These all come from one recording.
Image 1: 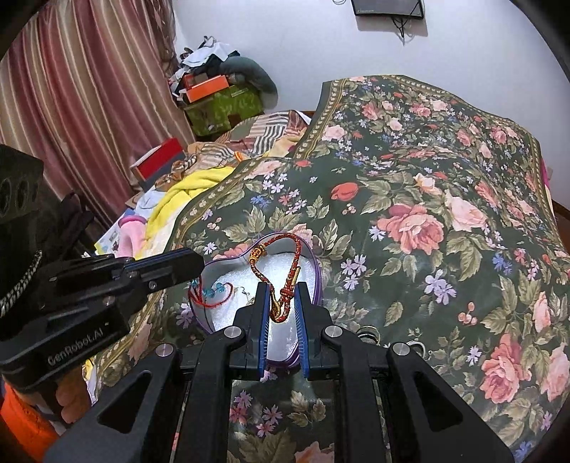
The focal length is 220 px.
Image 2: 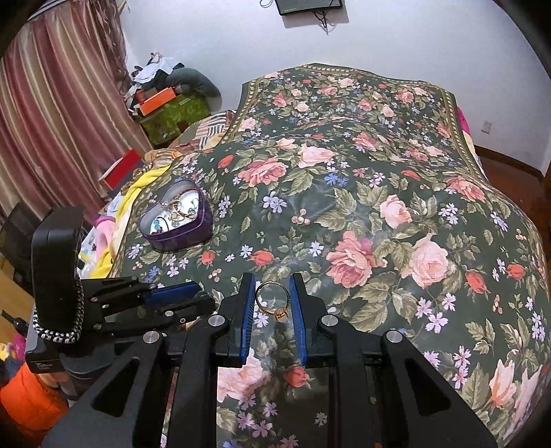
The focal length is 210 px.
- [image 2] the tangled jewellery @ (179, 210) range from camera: 26.3cm.
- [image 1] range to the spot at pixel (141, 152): 137.4cm.
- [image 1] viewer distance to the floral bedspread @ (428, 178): 19.8cm.
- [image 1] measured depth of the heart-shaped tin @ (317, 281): 14.5cm.
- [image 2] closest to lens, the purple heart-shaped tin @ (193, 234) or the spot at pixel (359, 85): The purple heart-shaped tin @ (193, 234).
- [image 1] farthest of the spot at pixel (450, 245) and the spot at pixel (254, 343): The spot at pixel (450, 245).
